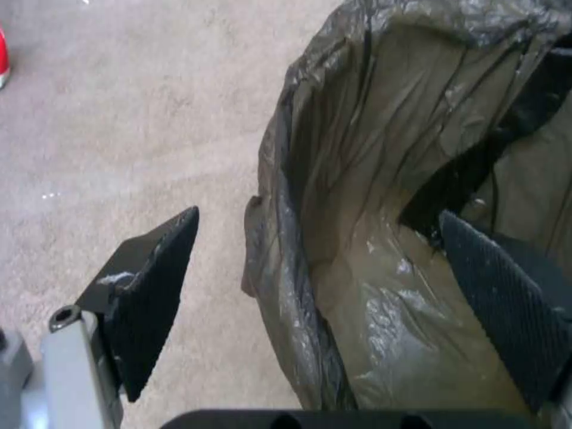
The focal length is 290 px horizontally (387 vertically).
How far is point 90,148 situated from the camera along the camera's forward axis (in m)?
0.474

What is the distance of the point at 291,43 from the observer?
568 mm

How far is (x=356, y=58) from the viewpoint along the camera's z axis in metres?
0.206

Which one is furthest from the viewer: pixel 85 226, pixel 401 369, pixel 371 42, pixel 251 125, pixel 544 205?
pixel 251 125

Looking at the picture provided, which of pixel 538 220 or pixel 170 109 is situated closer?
pixel 538 220

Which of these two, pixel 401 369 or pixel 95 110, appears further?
pixel 95 110

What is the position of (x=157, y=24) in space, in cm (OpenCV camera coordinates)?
(-26.8, -30.0, 60.1)

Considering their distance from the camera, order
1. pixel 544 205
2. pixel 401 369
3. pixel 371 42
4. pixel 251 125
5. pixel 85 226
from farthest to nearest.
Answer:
1. pixel 251 125
2. pixel 85 226
3. pixel 401 369
4. pixel 544 205
5. pixel 371 42

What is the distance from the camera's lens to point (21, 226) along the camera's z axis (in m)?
0.415

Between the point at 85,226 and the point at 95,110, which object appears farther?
the point at 95,110

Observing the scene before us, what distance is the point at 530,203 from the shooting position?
246 mm

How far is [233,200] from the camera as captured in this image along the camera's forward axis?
43.4 cm

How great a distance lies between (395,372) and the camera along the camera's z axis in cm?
32.0

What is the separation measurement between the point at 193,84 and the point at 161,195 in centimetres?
18.4

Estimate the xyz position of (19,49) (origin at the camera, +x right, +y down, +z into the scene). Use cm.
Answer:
(-53.0, -25.1, 57.6)

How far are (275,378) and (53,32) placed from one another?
682mm

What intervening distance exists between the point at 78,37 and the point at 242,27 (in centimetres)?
33.5

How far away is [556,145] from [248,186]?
34.4 cm

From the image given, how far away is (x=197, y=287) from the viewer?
376mm

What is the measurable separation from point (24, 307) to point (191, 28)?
46.0cm

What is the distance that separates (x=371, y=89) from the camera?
0.762 feet

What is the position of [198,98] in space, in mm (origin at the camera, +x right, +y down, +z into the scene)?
(-156, -157, 514)

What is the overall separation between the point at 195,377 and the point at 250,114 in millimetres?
319
